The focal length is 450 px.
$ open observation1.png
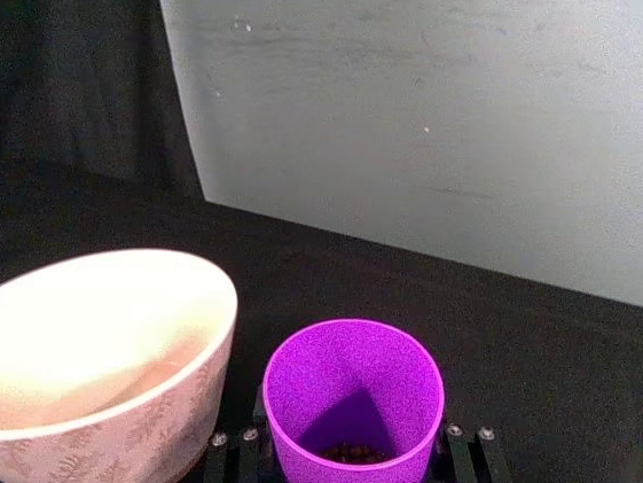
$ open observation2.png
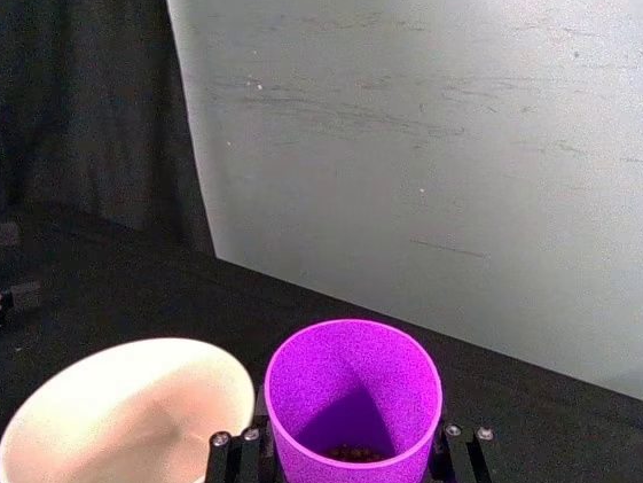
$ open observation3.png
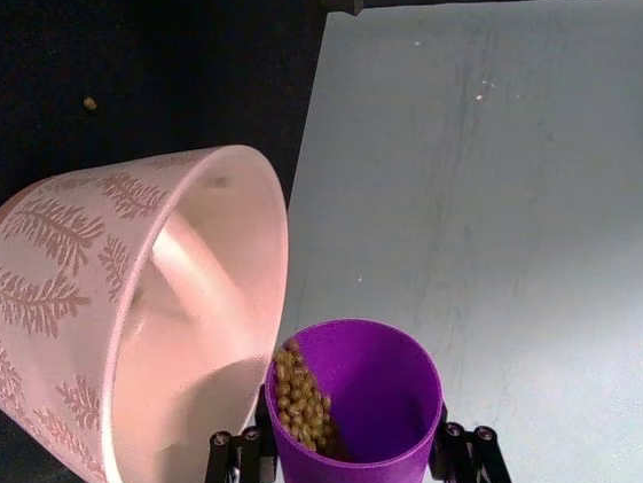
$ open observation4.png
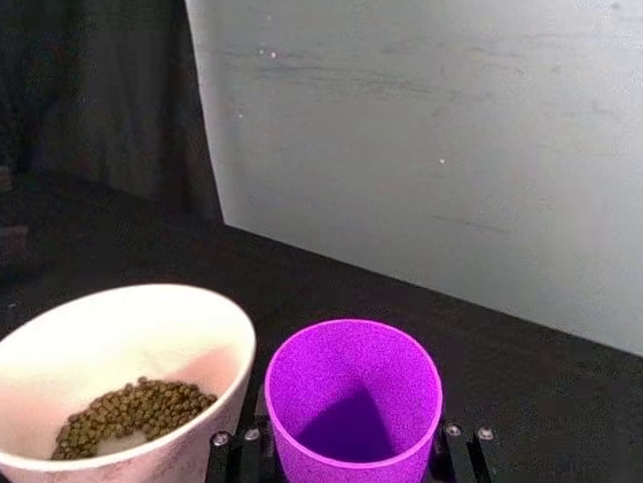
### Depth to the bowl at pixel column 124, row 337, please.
10.9 inches.

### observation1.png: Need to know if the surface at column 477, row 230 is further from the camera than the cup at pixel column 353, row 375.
Yes.

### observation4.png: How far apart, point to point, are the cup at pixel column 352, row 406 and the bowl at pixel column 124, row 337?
6.8 inches.

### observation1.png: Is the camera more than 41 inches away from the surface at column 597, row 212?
No.

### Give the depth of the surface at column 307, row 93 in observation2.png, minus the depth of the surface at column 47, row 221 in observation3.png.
24.6 inches.

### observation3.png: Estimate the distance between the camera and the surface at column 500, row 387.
26.1 inches.

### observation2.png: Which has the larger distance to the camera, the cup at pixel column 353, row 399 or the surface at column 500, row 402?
The surface at column 500, row 402.

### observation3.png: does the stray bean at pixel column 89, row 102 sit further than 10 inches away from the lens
No.

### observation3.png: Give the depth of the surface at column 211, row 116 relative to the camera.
11.2 inches.

